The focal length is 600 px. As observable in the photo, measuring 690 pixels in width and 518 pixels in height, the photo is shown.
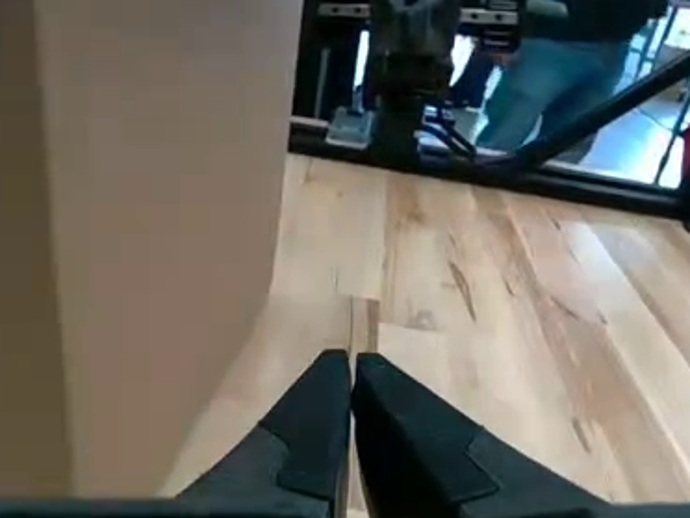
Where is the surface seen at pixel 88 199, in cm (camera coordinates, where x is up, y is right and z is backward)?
(1.4, -5.9, -13.5)

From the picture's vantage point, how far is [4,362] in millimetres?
139

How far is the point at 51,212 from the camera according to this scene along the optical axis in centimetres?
12.2

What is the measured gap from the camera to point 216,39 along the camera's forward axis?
0.198 meters

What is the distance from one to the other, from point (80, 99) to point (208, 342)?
0.158 metres

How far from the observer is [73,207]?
12.9cm

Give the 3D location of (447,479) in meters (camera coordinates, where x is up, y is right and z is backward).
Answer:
(-0.023, 0.011, -0.063)

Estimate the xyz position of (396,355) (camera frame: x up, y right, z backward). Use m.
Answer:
(-0.056, 0.029, -0.352)

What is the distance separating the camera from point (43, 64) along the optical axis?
0.110 m

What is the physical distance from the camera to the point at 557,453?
0.300 m

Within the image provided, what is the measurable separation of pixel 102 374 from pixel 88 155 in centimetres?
6.3

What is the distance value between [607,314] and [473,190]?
0.790ft

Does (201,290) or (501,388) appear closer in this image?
(201,290)

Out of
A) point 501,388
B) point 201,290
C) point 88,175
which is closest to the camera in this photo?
point 88,175

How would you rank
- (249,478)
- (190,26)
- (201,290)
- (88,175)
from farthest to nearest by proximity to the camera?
(201,290), (190,26), (88,175), (249,478)

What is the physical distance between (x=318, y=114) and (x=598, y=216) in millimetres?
339

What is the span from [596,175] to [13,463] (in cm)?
67.6

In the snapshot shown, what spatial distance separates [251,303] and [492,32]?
0.350 meters

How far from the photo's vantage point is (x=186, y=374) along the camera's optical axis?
23.9cm

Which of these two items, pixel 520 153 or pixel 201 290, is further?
pixel 520 153

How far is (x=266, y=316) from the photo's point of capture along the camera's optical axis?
0.367 m

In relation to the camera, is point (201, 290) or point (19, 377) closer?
point (19, 377)

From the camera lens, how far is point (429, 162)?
666 millimetres
